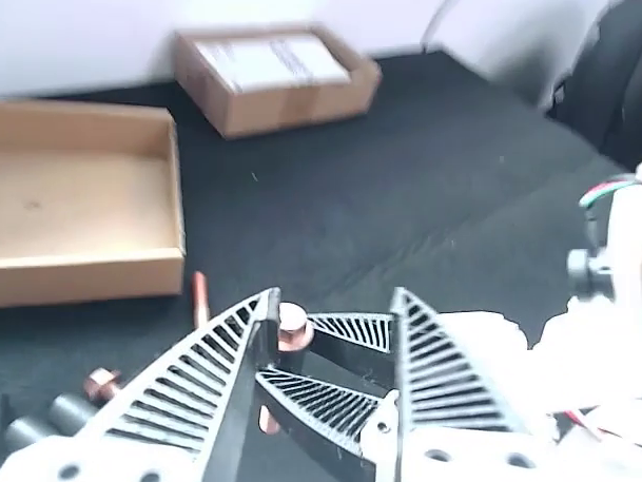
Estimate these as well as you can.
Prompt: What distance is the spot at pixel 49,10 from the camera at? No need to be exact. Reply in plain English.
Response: Relative to the camera, the spot at pixel 49,10 sits at a depth of 0.52 meters.

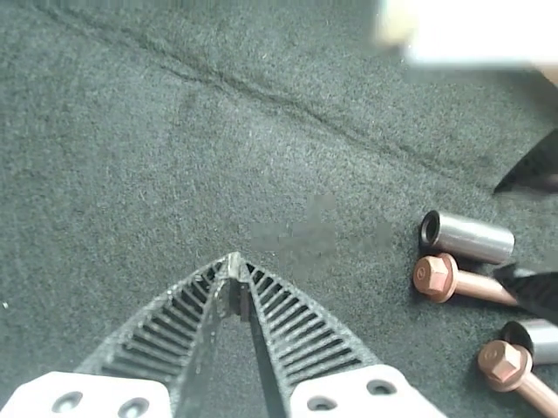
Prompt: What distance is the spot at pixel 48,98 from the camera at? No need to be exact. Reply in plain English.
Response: Relative to the camera, the spot at pixel 48,98 sits at a depth of 0.20 meters.

